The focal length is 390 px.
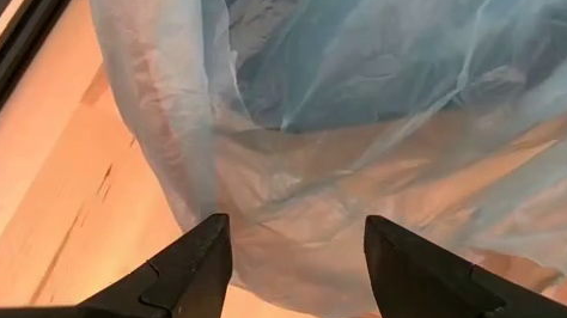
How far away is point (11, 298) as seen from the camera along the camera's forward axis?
0.279 metres

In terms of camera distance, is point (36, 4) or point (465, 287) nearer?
point (465, 287)

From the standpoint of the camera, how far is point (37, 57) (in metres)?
0.317

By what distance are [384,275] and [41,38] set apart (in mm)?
345

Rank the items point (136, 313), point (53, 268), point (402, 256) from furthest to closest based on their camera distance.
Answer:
point (53, 268) → point (402, 256) → point (136, 313)

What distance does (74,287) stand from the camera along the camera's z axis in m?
0.287

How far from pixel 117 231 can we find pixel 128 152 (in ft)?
0.211

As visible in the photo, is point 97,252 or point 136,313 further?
point 97,252

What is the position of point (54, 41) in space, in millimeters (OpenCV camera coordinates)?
(-195, -100, 322)

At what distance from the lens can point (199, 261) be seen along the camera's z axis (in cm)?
7.4

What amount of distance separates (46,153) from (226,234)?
0.275 m

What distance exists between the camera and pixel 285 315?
1.005ft

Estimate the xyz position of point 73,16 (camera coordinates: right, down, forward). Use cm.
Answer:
(-18.2, -12.4, 32.9)

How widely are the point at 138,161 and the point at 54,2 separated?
6.00 inches

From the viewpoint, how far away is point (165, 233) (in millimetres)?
305

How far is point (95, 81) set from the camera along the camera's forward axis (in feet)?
1.054

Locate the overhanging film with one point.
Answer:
(276, 224)

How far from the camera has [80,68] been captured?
12.65 inches
